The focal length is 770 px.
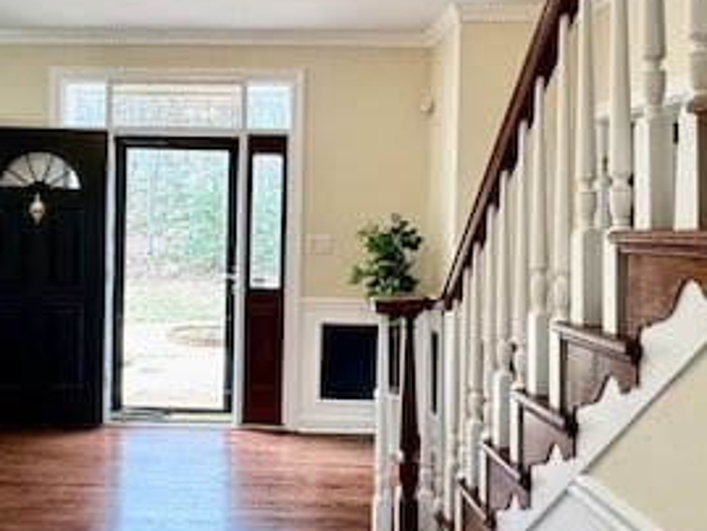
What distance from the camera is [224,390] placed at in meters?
5.11

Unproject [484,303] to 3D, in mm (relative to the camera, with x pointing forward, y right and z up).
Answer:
(2218, 343, -100)

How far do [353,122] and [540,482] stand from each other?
11.5 feet

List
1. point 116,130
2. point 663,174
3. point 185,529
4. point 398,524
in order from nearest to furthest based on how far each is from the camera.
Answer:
point 663,174 → point 398,524 → point 185,529 → point 116,130

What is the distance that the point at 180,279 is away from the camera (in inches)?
196

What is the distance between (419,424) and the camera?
2715 mm

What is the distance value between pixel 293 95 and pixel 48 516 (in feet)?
9.48

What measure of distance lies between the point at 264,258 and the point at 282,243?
0.52 ft

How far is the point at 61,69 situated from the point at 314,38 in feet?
5.39

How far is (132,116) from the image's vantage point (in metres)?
4.82

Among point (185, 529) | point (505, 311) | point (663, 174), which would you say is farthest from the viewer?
point (185, 529)

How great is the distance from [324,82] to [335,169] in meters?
0.56

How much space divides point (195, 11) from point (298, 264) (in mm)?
1689

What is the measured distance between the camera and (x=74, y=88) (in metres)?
4.75

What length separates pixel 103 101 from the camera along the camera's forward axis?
188 inches

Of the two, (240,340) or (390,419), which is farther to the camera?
(240,340)

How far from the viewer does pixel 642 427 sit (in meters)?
1.37

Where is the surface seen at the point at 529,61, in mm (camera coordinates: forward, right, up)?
(1877, 397, 484)

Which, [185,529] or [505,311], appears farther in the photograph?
[185,529]

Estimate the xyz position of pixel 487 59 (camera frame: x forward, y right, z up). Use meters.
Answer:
(4.34, 0.70, 1.14)

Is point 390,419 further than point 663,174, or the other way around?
point 390,419

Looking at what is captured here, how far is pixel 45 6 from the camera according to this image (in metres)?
4.07

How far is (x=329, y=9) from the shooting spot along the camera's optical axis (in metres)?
4.28
